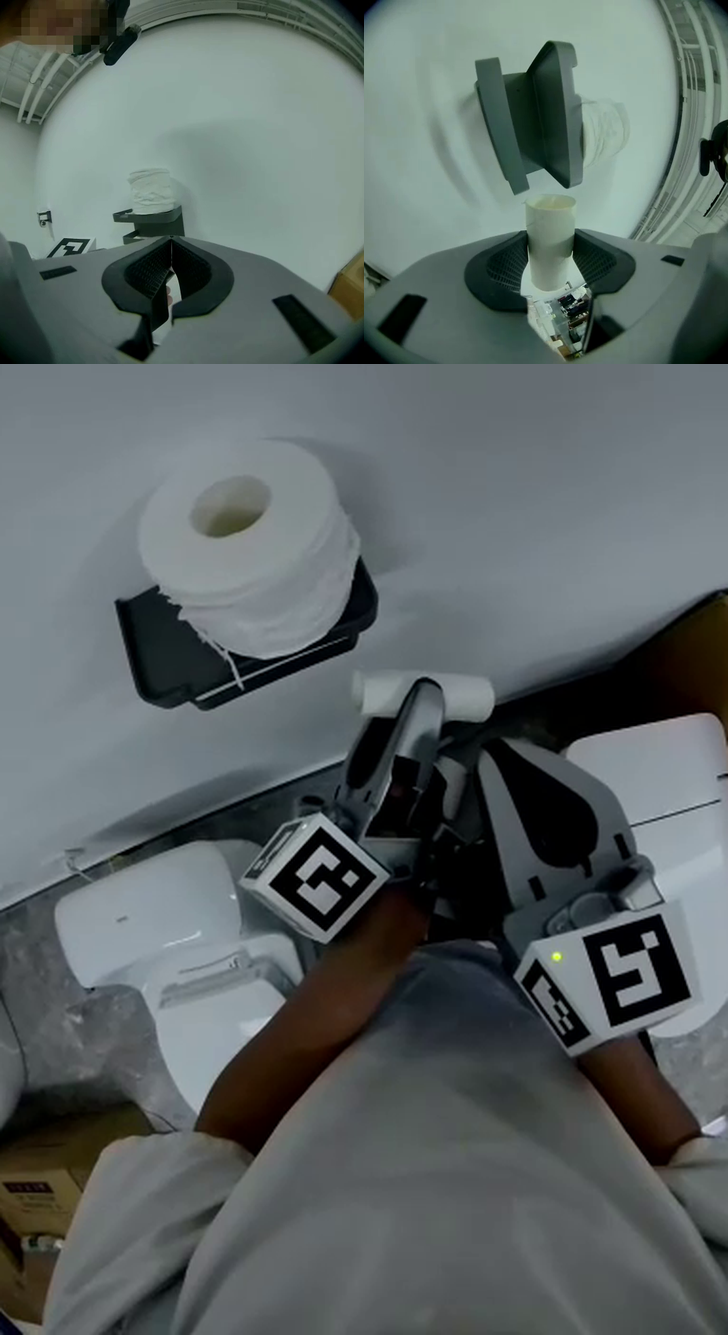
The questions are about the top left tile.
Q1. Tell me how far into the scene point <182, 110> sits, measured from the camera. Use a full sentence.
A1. In this image, the depth of point <182, 110> is roughly 31.0 cm.

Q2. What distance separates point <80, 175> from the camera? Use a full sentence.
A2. The estimated depth of point <80, 175> from the camera is 39.7 cm.

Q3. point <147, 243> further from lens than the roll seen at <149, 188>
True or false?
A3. False.

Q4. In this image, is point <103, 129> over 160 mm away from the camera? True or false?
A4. True.

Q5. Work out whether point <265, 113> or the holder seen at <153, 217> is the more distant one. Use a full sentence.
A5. Seen from the camera, of point <265, 113> and the holder seen at <153, 217> the further one is point <265, 113>.

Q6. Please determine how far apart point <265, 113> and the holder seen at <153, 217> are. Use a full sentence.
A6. Taking depth into account, point <265, 113> and the holder seen at <153, 217> are 43.2 cm apart.

